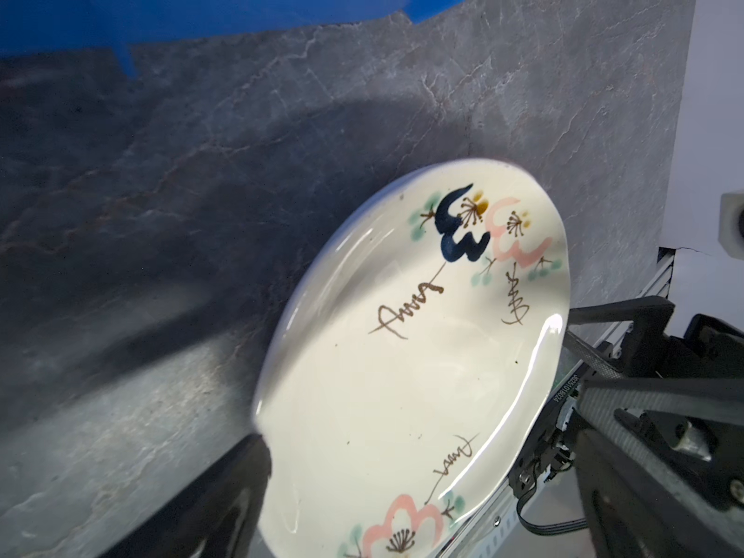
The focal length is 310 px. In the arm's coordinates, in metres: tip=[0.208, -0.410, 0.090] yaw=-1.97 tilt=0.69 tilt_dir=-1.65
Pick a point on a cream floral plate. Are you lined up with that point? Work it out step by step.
Cream floral plate: pixel (408, 373)
Spot straight below the gripper: (342, 382)
Offset right in the image ≈ 0.039 m
Offset up in the image ≈ -0.014 m (measured parallel to the ground, though from here the point appears above the landing spot)
Image right, in the arm's axes = (cos(yaw), sin(yaw)) = (cos(-1.97), sin(-1.97)) = (-0.389, -0.921)
Image up, in the arm's axes = (-sin(yaw), cos(yaw)) = (0.921, -0.389)
Move = offset right * image right + offset up * image up = 0.039 * (-0.389, -0.921) + (-0.014) * (0.921, -0.389) = (-0.028, -0.030) m
Target = tip + move = (0.208, -0.410) + (-0.028, -0.030) = (0.180, -0.440) m
Distance to move = sqrt((-0.028)^2 + (-0.030)^2) = 0.041 m
Lined up (within 0.02 m)? 0.041 >= 0.02, so no
